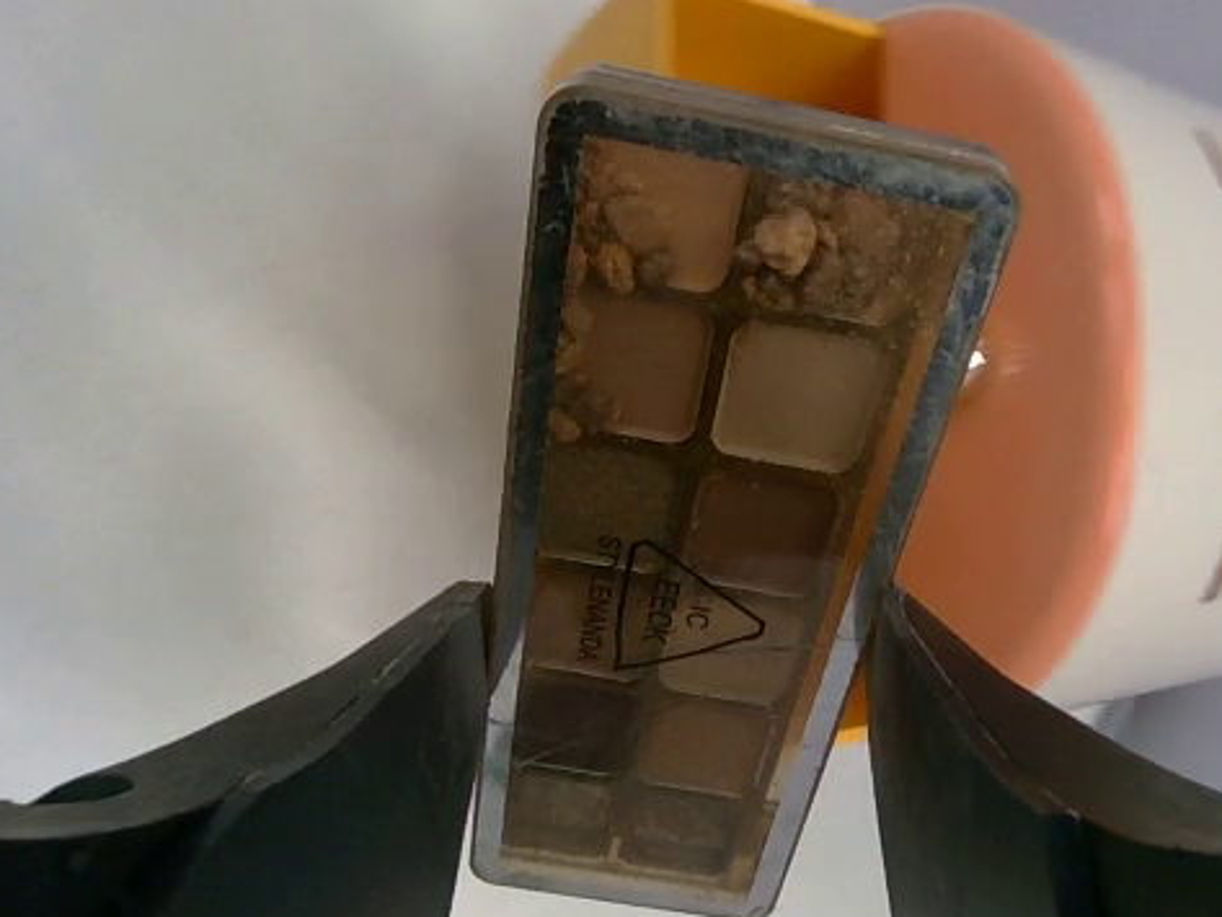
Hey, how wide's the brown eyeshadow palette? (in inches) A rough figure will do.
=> 2
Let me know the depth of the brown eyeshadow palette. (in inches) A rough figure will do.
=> 4
